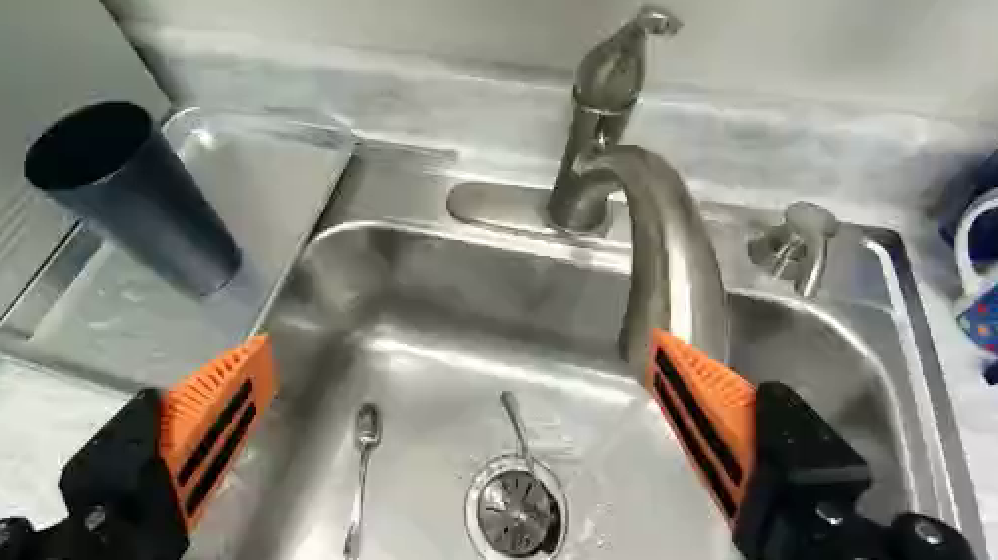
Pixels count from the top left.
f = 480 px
grip width for the dark cup at pixel (x=102, y=185) (cm): 7.8
farther object (the dark cup at pixel (x=102, y=185) | the drain at pixel (x=514, y=509)): drain
the tray at pixel (x=92, y=316) to the drain at pixel (x=514, y=509) straight line (cm): 47.2
